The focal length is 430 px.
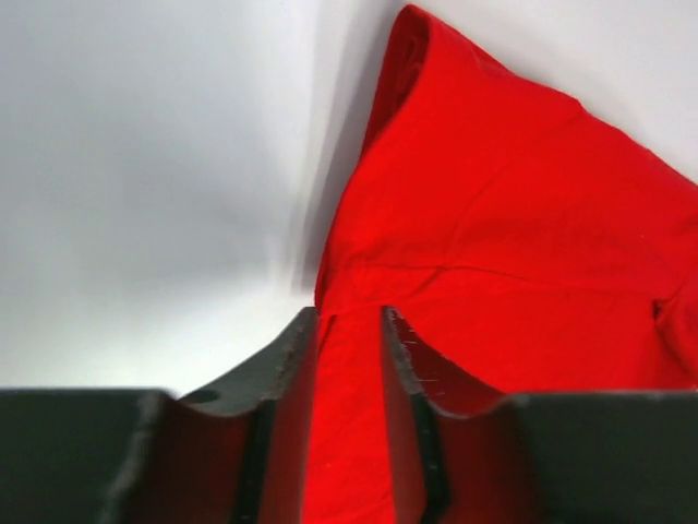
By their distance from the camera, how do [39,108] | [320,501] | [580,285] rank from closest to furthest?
[39,108] → [320,501] → [580,285]

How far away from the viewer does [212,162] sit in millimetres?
136

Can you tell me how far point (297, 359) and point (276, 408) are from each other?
3.0cm

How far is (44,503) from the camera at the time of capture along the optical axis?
30 millimetres

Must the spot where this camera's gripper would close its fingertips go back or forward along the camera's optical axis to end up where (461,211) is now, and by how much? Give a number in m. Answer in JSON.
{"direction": "forward", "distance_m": 0.055}

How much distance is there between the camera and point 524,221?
9.27 inches

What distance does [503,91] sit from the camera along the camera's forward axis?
0.176 metres

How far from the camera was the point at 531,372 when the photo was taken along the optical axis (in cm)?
31.2

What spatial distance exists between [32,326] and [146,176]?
55 millimetres

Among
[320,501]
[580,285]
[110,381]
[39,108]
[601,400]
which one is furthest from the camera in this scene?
[580,285]

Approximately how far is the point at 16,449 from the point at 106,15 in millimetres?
114

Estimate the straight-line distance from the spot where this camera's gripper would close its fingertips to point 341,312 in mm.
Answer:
34

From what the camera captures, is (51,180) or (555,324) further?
(555,324)

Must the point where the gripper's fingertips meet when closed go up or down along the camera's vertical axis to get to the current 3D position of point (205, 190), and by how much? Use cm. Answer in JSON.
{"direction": "up", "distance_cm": 4.0}

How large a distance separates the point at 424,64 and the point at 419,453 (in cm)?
12.7

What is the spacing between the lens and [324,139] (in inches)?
6.12

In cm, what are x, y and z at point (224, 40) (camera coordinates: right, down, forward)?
(-3.7, -6.5, 12.5)

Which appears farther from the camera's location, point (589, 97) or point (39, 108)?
point (589, 97)

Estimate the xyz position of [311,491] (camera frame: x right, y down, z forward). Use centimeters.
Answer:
(-2.0, 12.0, 22.0)

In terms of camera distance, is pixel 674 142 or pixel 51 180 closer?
pixel 51 180

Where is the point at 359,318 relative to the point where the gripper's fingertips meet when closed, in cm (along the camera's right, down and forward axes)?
(0.6, 0.8, 4.4)

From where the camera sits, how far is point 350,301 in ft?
0.580

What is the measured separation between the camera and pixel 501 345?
0.908 ft

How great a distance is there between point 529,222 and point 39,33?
224 millimetres

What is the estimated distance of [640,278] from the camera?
346mm

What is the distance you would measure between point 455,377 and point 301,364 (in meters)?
0.033

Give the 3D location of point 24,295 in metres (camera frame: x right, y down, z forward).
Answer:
(-0.092, 0.010, 0.119)
